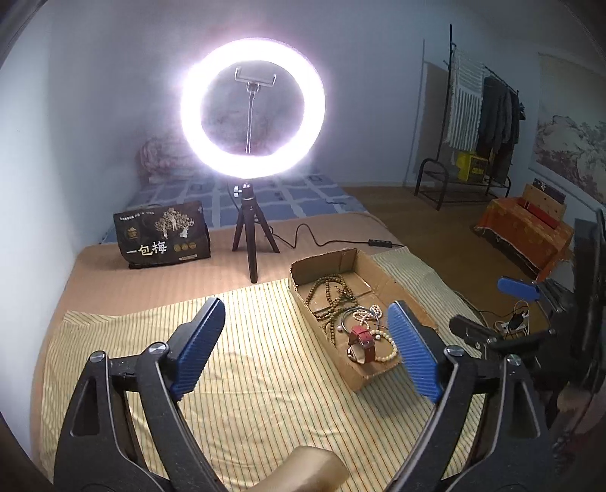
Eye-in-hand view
[request] Measure the straight-line distance from the point at (253, 281) to the point at (285, 321). (Unit: cm) Leave out the unit.
[reply] 13.4
[request] The point at (253, 281) — depth in cm? Leave out the unit.
[reply] 50.0
[request] From the camera, how far is the point at (285, 321) in cm? Leave out the unit.
[reply] 40.6
